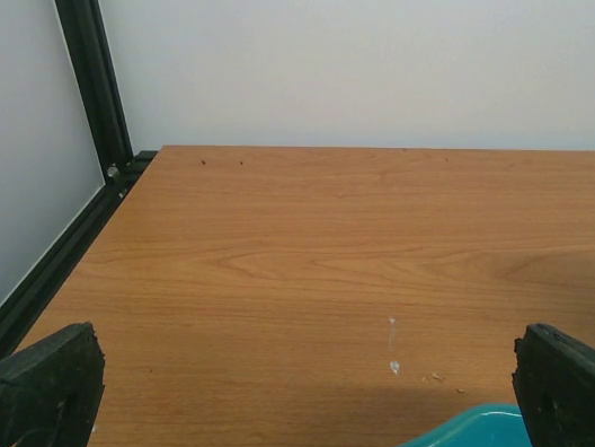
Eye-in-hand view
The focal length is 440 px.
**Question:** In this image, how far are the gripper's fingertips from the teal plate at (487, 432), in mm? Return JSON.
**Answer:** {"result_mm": 90}

